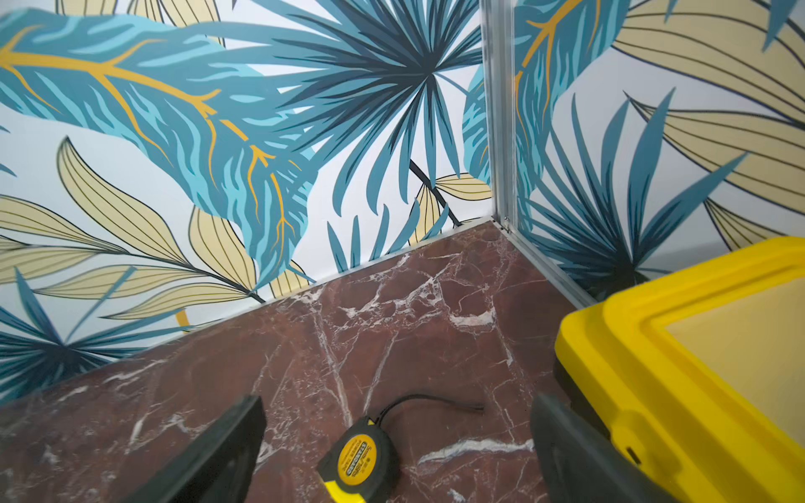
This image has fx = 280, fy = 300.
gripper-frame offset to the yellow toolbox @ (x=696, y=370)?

Right 14.7 centimetres / down 2.4 centimetres / forward 3.7 centimetres

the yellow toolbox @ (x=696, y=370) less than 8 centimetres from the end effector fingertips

No

